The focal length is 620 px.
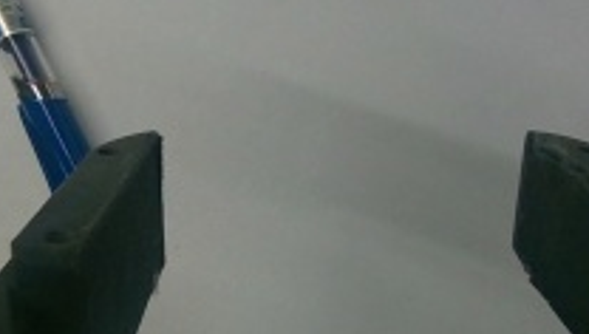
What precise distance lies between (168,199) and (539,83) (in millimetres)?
102

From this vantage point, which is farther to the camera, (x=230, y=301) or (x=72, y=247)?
(x=230, y=301)

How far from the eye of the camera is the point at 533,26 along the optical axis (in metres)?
0.157

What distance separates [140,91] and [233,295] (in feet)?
0.205

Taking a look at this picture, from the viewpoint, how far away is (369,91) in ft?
0.534

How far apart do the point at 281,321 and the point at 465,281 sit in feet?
0.156

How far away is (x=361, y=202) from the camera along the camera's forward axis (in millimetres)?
161

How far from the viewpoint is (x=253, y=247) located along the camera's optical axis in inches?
6.47

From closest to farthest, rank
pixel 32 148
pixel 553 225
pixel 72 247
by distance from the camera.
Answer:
1. pixel 72 247
2. pixel 553 225
3. pixel 32 148

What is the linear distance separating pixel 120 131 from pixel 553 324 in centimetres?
12.3

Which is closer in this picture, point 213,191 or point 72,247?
point 72,247

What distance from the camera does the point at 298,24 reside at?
16.8 cm

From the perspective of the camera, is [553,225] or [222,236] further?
[222,236]

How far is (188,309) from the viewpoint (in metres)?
0.166

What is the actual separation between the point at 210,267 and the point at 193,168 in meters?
0.027

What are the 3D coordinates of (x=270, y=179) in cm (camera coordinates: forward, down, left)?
(16.5, 0.3, 0.6)

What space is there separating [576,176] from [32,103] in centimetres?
14.1

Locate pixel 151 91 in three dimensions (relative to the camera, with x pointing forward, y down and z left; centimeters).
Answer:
(17.3, -2.1, 4.0)

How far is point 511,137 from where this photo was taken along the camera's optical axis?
156mm

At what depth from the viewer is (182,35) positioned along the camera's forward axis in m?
0.173

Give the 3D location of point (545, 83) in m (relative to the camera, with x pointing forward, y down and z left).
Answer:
(0.156, -0.021, -0.063)

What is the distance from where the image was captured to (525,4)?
0.158 metres

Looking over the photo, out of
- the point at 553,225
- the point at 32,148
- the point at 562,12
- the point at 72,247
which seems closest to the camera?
the point at 72,247
